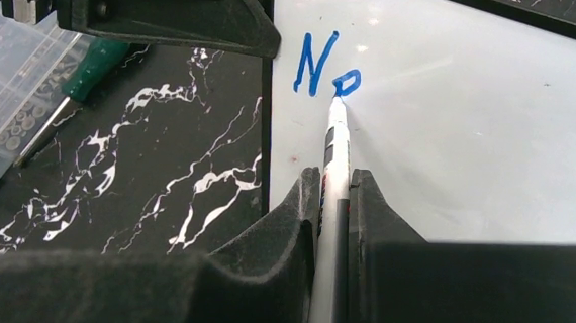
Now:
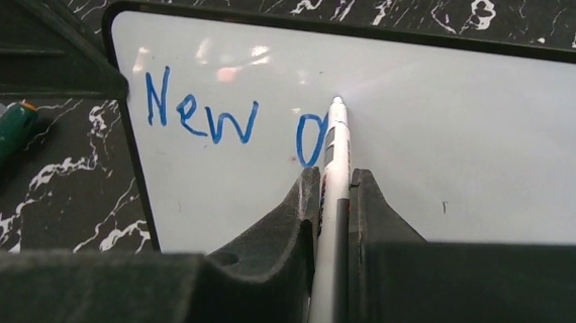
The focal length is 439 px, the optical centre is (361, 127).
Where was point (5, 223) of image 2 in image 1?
[101, 142]
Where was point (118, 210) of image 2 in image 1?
[214, 152]
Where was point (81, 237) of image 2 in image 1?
[175, 173]
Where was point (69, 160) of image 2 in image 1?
[167, 87]
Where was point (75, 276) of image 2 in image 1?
on the gripper
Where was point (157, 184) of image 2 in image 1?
[285, 154]
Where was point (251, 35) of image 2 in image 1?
[466, 20]
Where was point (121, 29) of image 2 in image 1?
out of view
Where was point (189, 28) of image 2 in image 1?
out of view
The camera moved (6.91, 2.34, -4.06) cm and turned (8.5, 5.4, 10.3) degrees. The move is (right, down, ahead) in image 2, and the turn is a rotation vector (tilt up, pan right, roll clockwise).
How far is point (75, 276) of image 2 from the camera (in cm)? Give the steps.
Same point in image 1: it moves with the camera, so can't triangulate
Estimated depth ≈ 3.2 cm
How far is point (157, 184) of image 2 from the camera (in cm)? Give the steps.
Same point in image 1: (285, 154)
Lens distortion: small
With the camera's turn undone = (285, 154) rotated by (-8.5, -5.4, -10.3) degrees = (252, 239)
Shift in x = 252 - 157 = 95 px
Pixels from centre = 252 - 361 = -109 px
Depth = (focal length · move right - pixels from centre · move ahead) / shift = (439 · 6.91 - (-109) · (-4.06)) / 95 = (3033.49 - 442.54) / 95 = 2590.95 / 95 = 27.3 cm
